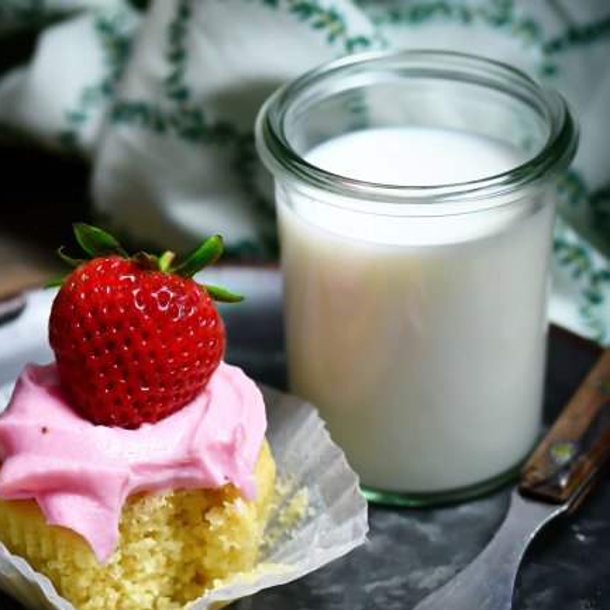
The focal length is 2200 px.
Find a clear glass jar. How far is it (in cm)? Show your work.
Position in the image: (417, 262)
Endpoints: (405, 51), (434, 499)
Span in pixels = √((434 - 405)² + (499 - 51)²) = 449 px
Actual span ≈ 10.5 cm
Depth = focal length × actual span / span in pixels = 2200 × 10.5 / 449 = 51.4 cm
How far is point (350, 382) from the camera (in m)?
0.521
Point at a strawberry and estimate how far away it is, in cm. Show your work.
Position in the image: (135, 330)
Endpoints: (123, 427), (144, 254)
Span in pixels = √((144 - 123)² + (427 - 254)²) = 174 px
Actual span ≈ 3.8 cm
Depth = focal length × actual span / span in pixels = 2200 × 3.8 / 174 = 48.0 cm
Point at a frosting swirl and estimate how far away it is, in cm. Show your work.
Position in the image: (121, 455)
Endpoints: (3, 464), (262, 436)
Span in pixels = √((262 - 3)² + (464 - 436)²) = 261 px
Actual span ≈ 5.6 cm
Depth = focal length × actual span / span in pixels = 2200 × 5.6 / 261 = 47.2 cm
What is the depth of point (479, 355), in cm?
51.2
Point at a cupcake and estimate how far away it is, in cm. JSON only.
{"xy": [131, 441], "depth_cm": 47.5}
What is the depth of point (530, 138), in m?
0.533
